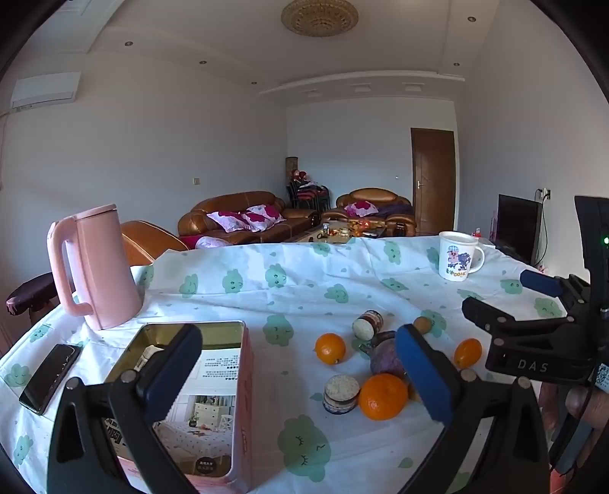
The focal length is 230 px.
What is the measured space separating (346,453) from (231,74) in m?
4.08

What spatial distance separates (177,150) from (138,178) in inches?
25.81

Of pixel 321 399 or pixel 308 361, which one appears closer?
pixel 321 399

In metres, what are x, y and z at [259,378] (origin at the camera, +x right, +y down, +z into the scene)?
(-0.043, 0.135, 0.238)

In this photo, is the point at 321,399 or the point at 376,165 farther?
the point at 376,165

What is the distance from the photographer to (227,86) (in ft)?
9.28

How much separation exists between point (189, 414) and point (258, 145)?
427.6cm

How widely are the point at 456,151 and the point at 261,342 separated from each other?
186.34 inches

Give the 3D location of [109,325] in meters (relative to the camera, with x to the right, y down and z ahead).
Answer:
(-0.343, 0.118, 0.307)

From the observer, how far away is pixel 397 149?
12.318 ft

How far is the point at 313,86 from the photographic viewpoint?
329.0 cm

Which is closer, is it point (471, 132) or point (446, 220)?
point (471, 132)

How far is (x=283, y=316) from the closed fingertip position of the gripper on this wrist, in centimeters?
22.6

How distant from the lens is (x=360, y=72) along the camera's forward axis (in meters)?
2.77

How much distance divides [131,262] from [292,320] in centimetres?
122.3

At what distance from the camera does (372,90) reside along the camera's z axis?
328.8 centimetres

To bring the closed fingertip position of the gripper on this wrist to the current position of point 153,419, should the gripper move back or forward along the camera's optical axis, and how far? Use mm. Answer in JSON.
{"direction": "back", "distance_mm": 76}

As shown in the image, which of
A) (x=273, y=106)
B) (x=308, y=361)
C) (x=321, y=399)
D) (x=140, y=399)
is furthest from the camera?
(x=273, y=106)

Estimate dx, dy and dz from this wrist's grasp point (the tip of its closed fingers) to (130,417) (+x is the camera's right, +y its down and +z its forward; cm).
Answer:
(-5.0, 1.2, -8.7)

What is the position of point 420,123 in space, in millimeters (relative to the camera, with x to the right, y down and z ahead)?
(2319, -2587, 3393)

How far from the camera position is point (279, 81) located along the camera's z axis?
319.1 centimetres

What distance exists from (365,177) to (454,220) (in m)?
1.94

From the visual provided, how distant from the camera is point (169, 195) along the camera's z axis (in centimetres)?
240.0

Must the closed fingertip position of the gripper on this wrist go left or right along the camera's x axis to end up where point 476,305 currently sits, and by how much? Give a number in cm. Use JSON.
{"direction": "right", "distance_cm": 13.5}

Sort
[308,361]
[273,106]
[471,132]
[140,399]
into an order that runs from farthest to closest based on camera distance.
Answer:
[273,106]
[471,132]
[308,361]
[140,399]

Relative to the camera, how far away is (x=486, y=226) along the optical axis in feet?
7.88

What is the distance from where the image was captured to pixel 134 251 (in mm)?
1088
